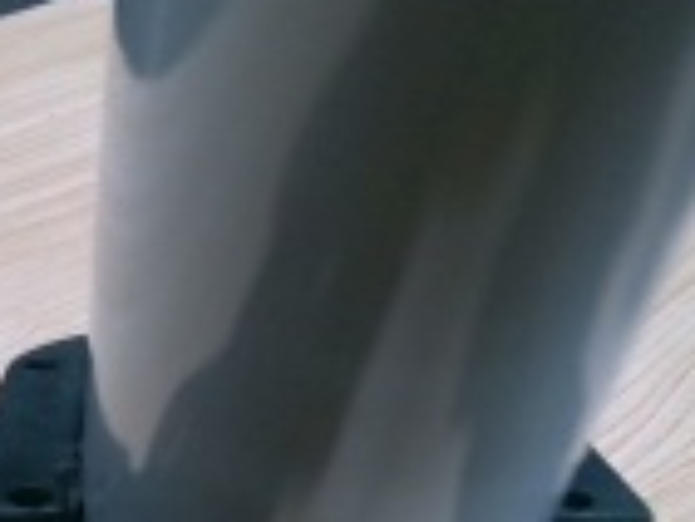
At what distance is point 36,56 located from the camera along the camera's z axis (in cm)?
42.1

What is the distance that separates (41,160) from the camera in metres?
0.375

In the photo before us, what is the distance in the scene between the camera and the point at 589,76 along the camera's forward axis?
44mm

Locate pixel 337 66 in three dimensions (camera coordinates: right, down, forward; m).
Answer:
(-0.001, -0.008, 0.044)

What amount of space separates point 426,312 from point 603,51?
0.013 meters

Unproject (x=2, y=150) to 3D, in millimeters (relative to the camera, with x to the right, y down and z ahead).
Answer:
(-125, -41, 375)

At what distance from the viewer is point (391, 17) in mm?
43

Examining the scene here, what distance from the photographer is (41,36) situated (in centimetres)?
43.2

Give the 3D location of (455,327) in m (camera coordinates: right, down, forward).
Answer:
(0.005, 0.003, 0.050)

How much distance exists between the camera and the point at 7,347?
0.310 meters

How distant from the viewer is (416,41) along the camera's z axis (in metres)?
0.043

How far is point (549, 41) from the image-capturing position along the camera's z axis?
0.142 feet

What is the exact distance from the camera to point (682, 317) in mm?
378
